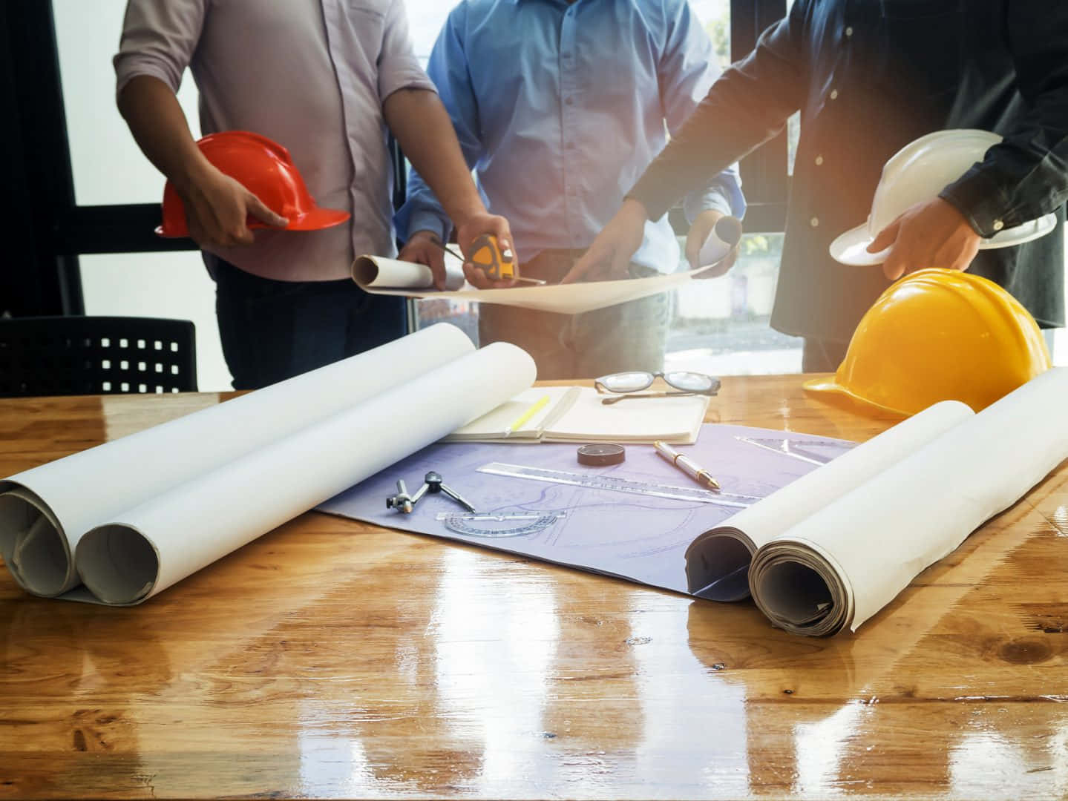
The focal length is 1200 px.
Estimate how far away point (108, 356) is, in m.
1.860
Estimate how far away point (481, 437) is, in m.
1.319
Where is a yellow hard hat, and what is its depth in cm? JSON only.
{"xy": [939, 345], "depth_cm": 132.5}
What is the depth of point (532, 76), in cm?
216.9
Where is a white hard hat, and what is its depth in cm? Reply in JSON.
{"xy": [926, 185], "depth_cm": 164.0}
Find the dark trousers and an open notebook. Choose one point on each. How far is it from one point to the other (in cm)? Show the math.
Dark trousers: pixel (296, 323), depth ~ 201.2 cm
Open notebook: pixel (588, 418), depth ~ 137.7 cm
Offset across the image ~ 48.6 cm
Depth offset = 201.2 - 137.7 = 63.5 cm
Straight-line distance = sqrt(offset across the image**2 + depth offset**2) = sqrt(48.6**2 + 63.5**2) = 80.0 cm
